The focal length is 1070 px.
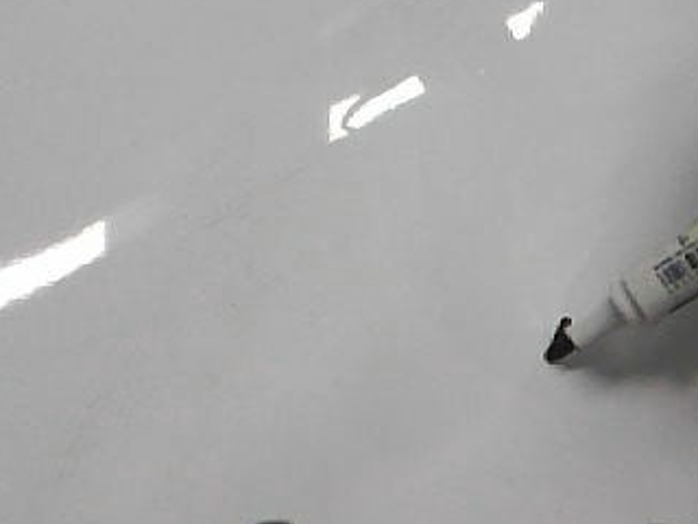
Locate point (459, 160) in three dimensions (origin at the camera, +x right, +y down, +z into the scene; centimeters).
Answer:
(2.5, -2.3, 24.0)

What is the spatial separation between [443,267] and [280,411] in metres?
0.050

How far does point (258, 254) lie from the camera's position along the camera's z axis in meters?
0.213

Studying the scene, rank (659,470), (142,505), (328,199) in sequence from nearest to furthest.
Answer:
(142,505) < (328,199) < (659,470)

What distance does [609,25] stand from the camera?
0.880ft

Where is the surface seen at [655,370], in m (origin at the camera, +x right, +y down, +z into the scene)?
(0.077, 0.027, 0.265)

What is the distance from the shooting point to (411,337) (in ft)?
0.746

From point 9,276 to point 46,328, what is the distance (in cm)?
1.1

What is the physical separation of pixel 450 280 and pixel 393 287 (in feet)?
0.049

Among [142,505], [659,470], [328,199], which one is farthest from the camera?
[659,470]

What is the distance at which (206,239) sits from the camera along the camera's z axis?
0.208 meters

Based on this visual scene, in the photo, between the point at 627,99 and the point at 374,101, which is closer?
the point at 374,101

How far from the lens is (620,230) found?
10.33 inches

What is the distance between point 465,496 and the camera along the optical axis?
9.06 inches

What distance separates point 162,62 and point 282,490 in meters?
0.084

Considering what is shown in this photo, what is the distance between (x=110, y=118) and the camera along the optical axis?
7.93 inches

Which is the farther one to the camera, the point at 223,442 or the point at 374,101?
the point at 374,101

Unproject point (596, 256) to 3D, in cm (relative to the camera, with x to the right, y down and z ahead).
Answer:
(6.0, -0.1, 25.8)

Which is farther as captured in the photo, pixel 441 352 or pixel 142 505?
pixel 441 352

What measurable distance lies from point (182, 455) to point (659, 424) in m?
0.125

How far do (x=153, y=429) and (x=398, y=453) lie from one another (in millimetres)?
52

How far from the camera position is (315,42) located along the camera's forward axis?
22.4cm

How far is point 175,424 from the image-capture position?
0.200 metres
